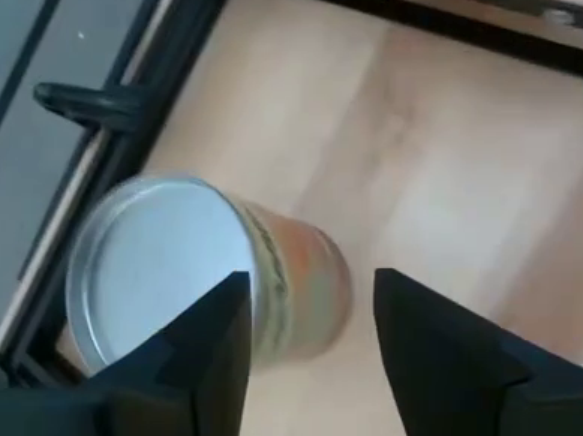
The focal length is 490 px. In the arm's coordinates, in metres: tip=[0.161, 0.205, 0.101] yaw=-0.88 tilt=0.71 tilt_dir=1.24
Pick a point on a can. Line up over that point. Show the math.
Can: at (168, 234)
Going straight down, the gripper lands at: (401, 306)
Error right in the picture ≈ -0.055 m
Error up in the picture ≈ 0.021 m
Picture right, in the arm's axes = (cos(yaw), sin(yaw)) = (cos(-0.88), sin(-0.88)) = (0.637, -0.771)
Picture up, in the arm's axes = (-sin(yaw), cos(yaw)) = (0.771, 0.637)
Move = error right × picture right + error up × picture up = -0.055 × (0.637, -0.771) + 0.021 × (0.771, 0.637) = (-0.019, 0.056) m
Goal = tip + move = (0.161, 0.205) + (-0.019, 0.056) = (0.142, 0.261) m
Distance to move = √((-0.019)² + 0.056²) = 0.059 m
Lined up to begin with (within 0.02 m)? 0.059 ≥ 0.02, so no
